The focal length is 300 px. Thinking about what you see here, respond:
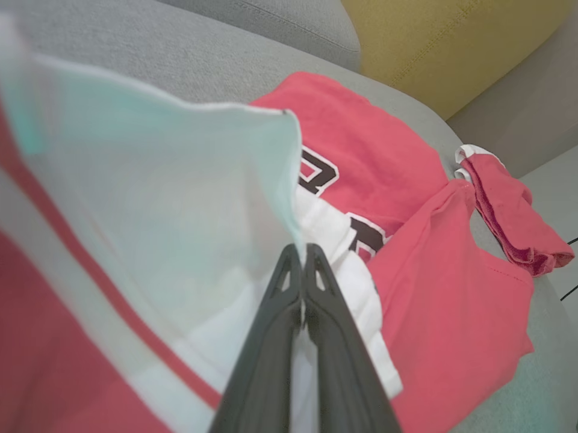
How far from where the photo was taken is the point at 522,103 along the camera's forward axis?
0.626 meters

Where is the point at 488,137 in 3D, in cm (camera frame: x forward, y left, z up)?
(68.0, -47.6, 19.0)

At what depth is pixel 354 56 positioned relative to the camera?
1.867 feet

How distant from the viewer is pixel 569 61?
1.835 feet

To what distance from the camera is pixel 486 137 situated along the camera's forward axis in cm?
68.4

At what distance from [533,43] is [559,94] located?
124 millimetres

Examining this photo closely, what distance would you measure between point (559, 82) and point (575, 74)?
2.9cm

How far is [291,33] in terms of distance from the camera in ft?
1.465

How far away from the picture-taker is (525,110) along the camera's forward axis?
2.043ft

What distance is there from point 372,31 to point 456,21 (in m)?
0.141

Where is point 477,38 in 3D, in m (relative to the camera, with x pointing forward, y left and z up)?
(0.537, -0.354, 0.336)

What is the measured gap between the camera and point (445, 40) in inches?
20.40

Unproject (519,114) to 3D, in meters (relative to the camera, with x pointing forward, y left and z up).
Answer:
(0.633, -0.516, 0.230)

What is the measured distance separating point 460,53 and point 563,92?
0.241m

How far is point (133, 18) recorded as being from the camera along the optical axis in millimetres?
189

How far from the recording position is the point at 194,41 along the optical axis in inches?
8.17
